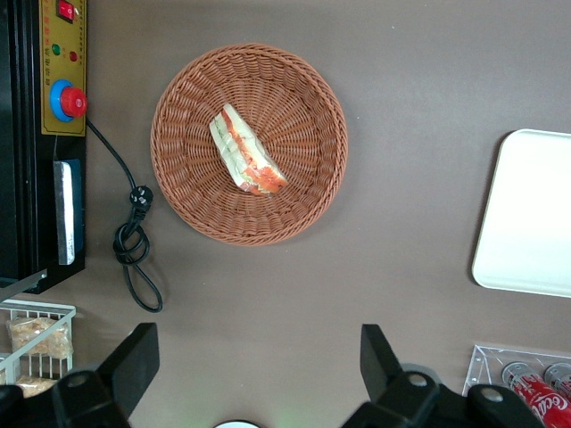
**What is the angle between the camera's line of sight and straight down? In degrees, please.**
11

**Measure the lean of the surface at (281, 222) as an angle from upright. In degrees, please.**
36

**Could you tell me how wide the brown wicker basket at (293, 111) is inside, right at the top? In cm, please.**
27.3

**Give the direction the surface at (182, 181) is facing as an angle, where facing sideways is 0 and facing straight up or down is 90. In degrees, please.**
35

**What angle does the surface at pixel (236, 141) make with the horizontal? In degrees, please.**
43

